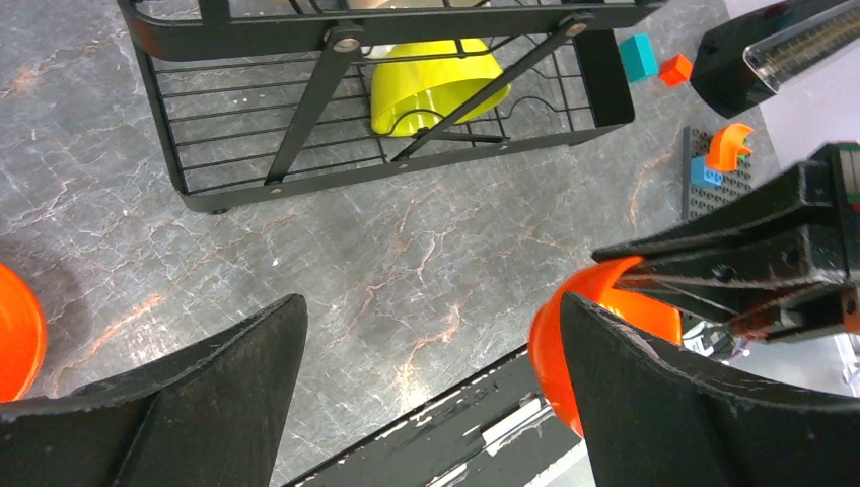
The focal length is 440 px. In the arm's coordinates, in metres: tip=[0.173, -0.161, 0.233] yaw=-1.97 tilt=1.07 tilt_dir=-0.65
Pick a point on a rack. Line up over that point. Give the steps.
Rack: pixel (258, 71)
Where the gripper would land: (318, 302)
Error right in the image ~ -0.054 m
Error up in the image ~ 0.185 m
Image right, in the arm's axes = (cos(yaw), sin(yaw)) = (cos(-1.97), sin(-1.97)) = (-0.389, -0.921)
Image up, in the arm's axes = (-sin(yaw), cos(yaw)) = (0.921, -0.389)
Move = error right * image right + error up * image up = -0.054 * (-0.389, -0.921) + 0.185 * (0.921, -0.389) = (0.191, -0.022) m
New position = tip + move = (0.173, -0.161) + (0.191, -0.022) = (0.364, -0.183) m
Distance to move = sqrt(0.191**2 + (-0.022)**2) = 0.192 m
Lined up already (within 0.02 m)? 0.192 >= 0.02, so no
